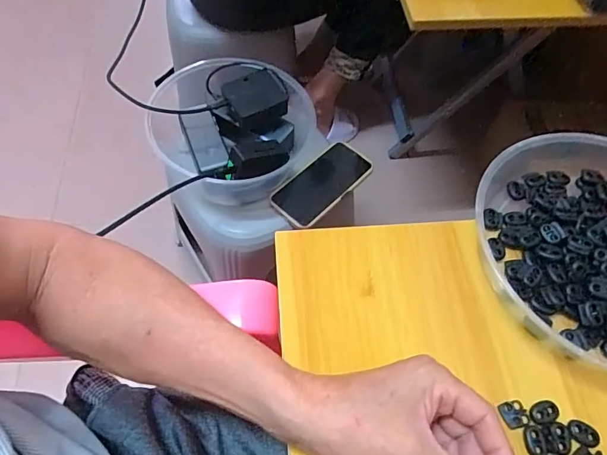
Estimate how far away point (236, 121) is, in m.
0.609
